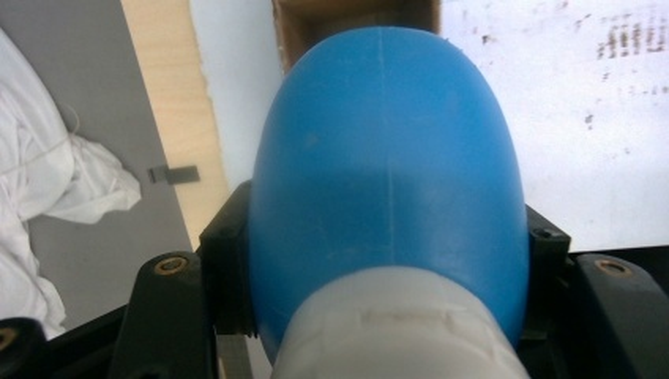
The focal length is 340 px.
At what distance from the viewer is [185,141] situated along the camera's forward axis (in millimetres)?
422

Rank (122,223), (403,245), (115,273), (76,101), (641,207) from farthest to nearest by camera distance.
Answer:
(115,273), (122,223), (76,101), (641,207), (403,245)

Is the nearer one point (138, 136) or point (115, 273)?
point (138, 136)

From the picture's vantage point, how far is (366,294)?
0.191ft

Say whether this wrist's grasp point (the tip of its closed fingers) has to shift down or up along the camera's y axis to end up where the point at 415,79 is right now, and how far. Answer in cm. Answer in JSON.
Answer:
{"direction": "up", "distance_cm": 3.1}

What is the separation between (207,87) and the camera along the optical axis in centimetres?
38.8

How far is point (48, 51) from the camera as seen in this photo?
100.6 centimetres

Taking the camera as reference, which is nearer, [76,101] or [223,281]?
[223,281]

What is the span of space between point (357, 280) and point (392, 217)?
0.01 m

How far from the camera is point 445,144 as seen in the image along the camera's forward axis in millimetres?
70

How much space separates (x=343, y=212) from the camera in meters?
0.07

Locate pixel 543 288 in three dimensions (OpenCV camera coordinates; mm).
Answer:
(49, 23, 79)

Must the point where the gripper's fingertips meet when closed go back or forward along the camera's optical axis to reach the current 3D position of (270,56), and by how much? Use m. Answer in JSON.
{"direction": "forward", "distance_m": 0.257}

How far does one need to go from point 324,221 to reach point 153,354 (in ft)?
0.12

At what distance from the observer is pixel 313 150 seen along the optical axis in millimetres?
71

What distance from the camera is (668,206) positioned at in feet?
1.28

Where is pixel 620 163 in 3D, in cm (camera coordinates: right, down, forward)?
(32.1, -2.9, 37.8)

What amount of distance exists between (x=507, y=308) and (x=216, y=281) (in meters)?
0.06

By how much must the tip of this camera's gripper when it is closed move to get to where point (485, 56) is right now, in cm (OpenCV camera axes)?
(14.7, -14.5, 24.0)

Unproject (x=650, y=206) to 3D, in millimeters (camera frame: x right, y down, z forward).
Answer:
(367, 20, 391)

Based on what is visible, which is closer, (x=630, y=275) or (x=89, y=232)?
(x=630, y=275)

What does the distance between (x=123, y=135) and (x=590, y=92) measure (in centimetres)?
117.9

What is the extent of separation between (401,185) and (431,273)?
17 mm

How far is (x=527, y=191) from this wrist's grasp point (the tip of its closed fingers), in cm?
35.6

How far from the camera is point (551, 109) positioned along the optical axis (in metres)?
0.36

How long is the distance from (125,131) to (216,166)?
836 millimetres

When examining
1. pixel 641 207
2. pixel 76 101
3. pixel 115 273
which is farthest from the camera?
pixel 115 273
